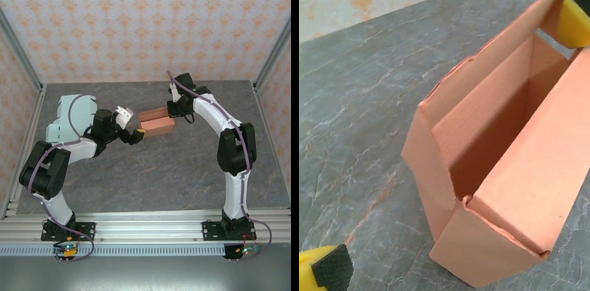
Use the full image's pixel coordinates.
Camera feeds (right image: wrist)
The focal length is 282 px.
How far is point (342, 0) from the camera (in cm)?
36.5
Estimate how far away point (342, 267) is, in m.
0.089
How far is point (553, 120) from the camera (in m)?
0.147
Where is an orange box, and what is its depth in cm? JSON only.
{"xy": [508, 163], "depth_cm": 12.6}
